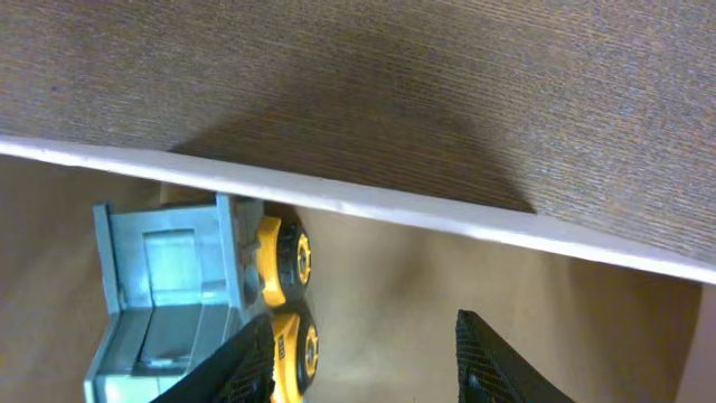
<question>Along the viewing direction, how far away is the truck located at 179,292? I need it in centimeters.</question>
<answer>Its depth is about 11.4 centimeters.</answer>
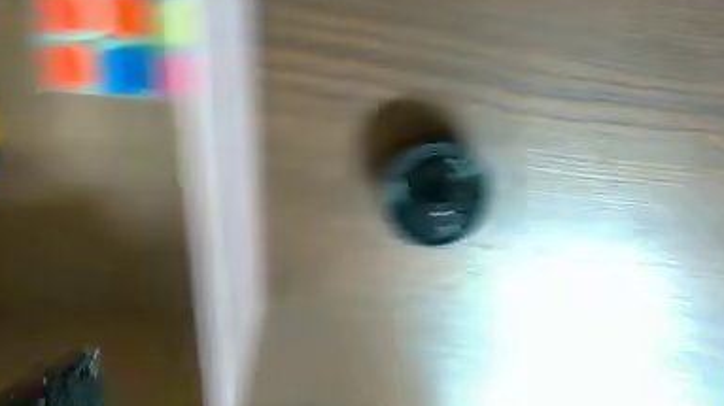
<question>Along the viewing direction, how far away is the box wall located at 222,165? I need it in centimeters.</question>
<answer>Its depth is about 20.5 centimeters.</answer>
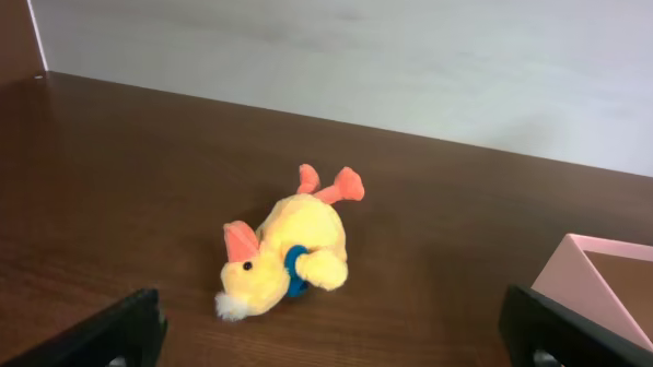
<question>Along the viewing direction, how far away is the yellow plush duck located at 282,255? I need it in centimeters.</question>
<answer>Its depth is about 27.2 centimeters.</answer>
